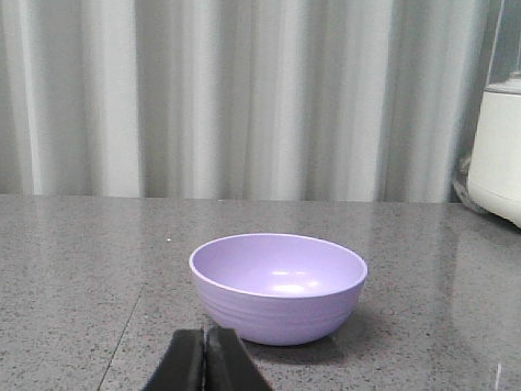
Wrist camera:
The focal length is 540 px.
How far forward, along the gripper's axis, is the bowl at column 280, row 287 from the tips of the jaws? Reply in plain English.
The approach-axis offset between the TCP and the bowl at column 280, row 287 is 0.311 m.
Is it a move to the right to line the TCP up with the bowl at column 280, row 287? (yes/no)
yes
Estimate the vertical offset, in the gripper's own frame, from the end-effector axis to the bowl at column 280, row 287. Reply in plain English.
For the arm to point straight at the bowl at column 280, row 287, its up/down shift in the tool frame is 0.138 m down.
